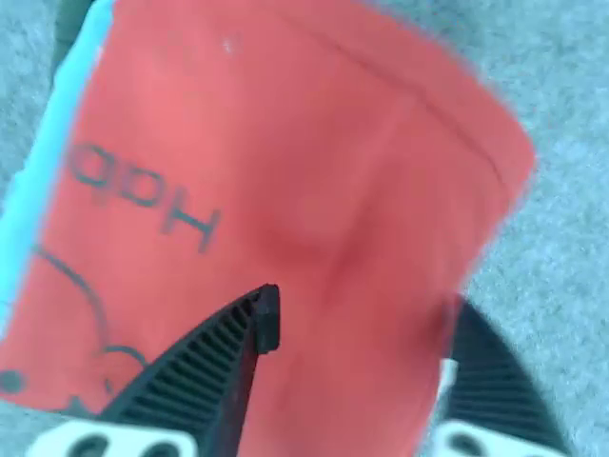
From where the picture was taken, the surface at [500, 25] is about 24 cm away.
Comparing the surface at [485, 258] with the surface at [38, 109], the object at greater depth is the surface at [485, 258].
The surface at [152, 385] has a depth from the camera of 9 cm.
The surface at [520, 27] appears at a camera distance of 24 cm.
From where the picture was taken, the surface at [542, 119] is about 25 cm away.
